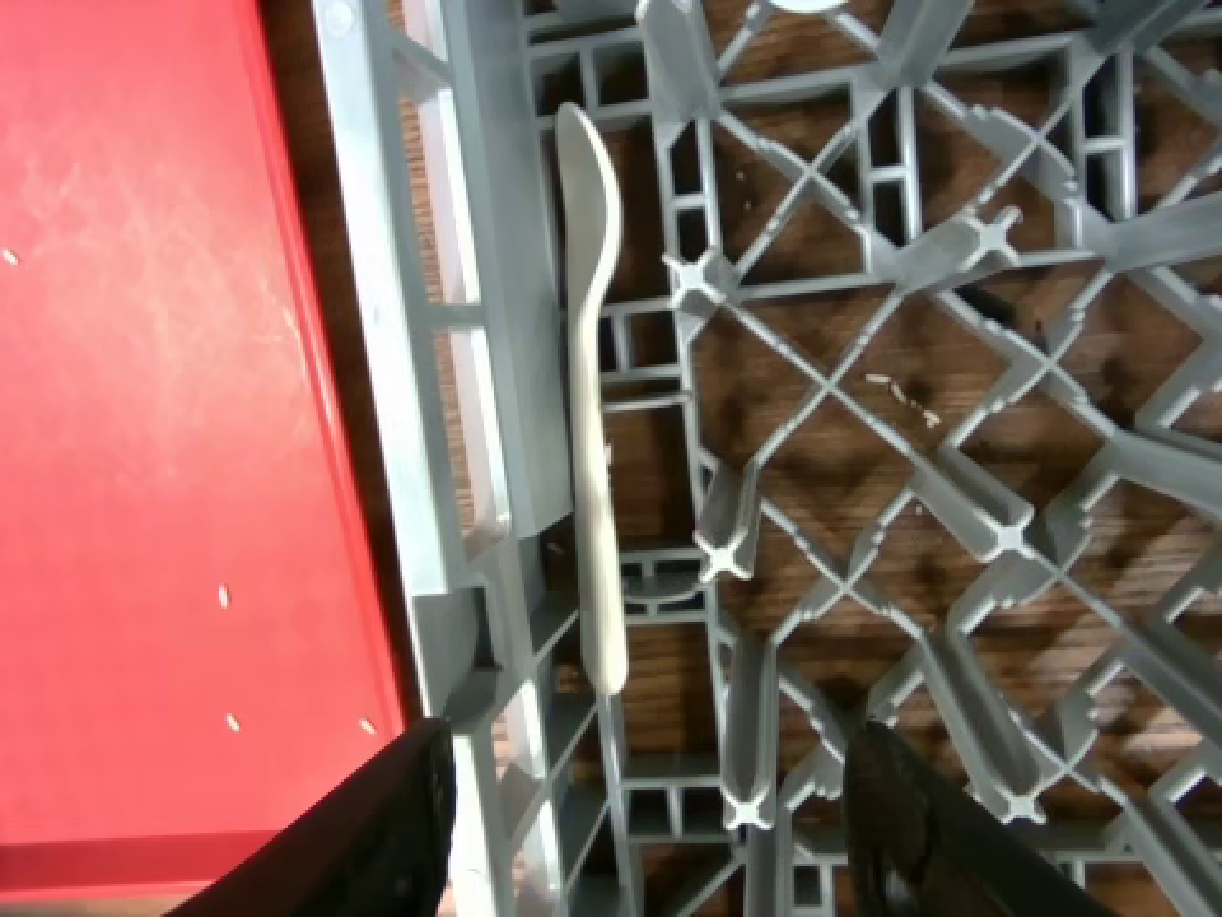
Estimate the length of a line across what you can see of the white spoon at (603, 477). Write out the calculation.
Physical size ≈ 15.3 cm
Opposite edges: (585, 114), (615, 694)
Size in the image = √((615 − 585)² + (694 − 114)²) = 581 px
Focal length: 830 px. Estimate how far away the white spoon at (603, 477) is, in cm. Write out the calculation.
Distance = focal length × physical size ÷ size in the image = 830 × 15.3 ÷ 581 = 21.9 cm
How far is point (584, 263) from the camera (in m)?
0.220
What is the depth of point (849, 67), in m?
0.209
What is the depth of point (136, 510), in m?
0.281
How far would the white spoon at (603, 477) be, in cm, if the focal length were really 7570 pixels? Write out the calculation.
Distance = focal length × physical size ÷ size in the image = 7570 × 15.3 ÷ 581 = 199.3 cm
